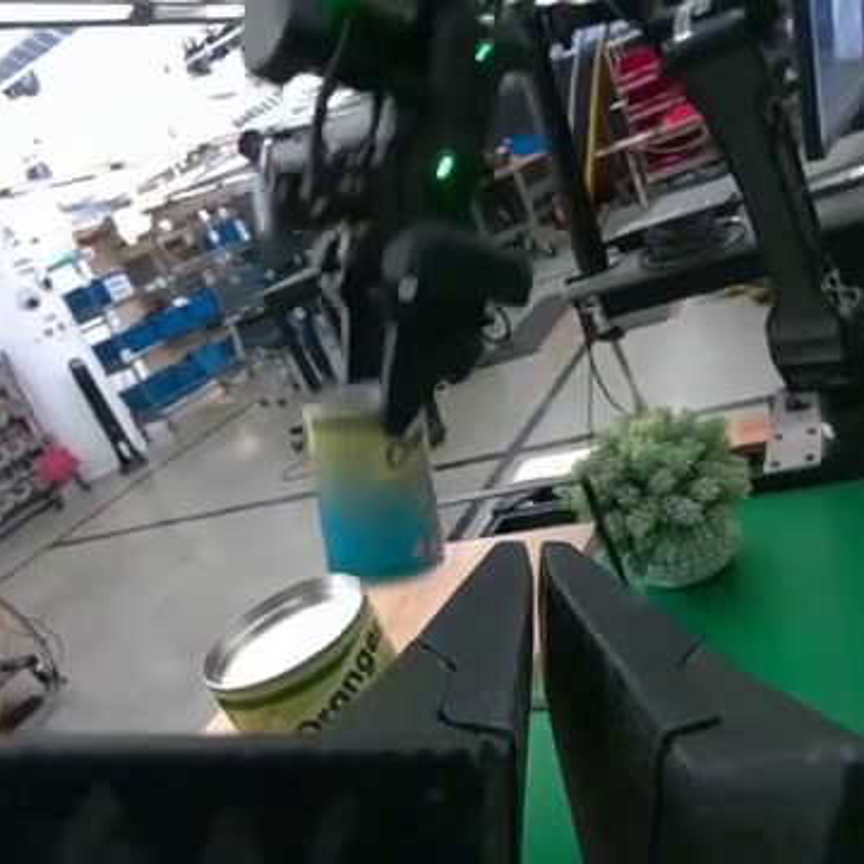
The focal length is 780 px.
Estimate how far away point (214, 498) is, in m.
4.53
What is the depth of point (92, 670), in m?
3.11
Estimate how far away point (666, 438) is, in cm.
60.7
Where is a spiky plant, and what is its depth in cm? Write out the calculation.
Position in the image: (666, 471)
Edges: (642, 579), (675, 412)
Span in pixels = √((675 - 642)² + (579 - 412)²) = 170 px
True span ≈ 13.4 cm
Depth = focal length · true span / span in pixels = 780 · 13.4 / 170 = 61.5 cm
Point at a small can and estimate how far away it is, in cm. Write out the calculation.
Position in the image: (378, 512)
Edges: (358, 384), (388, 576)
Span in pixels = √((388 - 358)² + (576 - 384)²) = 194 px
True span ≈ 10.8 cm
Depth = focal length · true span / span in pixels = 780 · 10.8 / 194 = 43.4 cm
